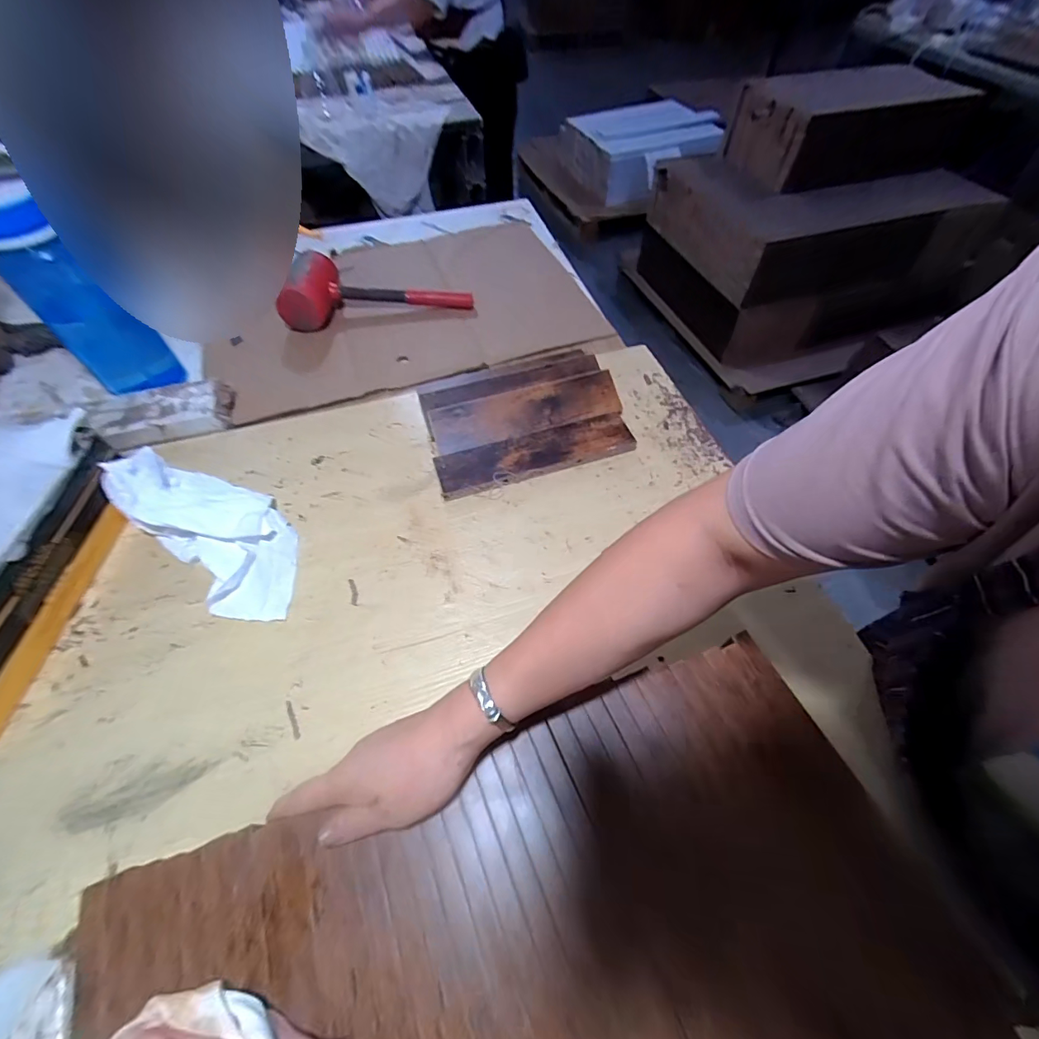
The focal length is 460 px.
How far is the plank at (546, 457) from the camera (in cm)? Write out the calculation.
Endpoints: (438, 479), (631, 432)
Physical size ≈ 24.9 cm
Size in pixels = √((631 − 438)² + (479 − 432)²) = 199 px
Depth = focal length × physical size / size in pixels = 460 × 24.9 / 199 = 57.6 cm
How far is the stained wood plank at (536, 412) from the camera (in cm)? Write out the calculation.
Endpoints: (431, 436), (616, 390)
Physical size ≈ 25.2 cm
Size in pixels = √((616 − 431)² + (436 − 390)²) = 191 px
Depth = focal length × physical size / size in pixels = 460 × 25.2 / 191 = 60.7 cm
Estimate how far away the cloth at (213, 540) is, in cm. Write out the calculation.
Endpoints: (140, 448), (287, 613)
Physical size ≈ 24.1 cm
Size in pixels = √((287 − 140)² + (613 − 448)²) = 221 px
Depth = focal length × physical size / size in pixels = 460 × 24.1 / 221 = 50.2 cm
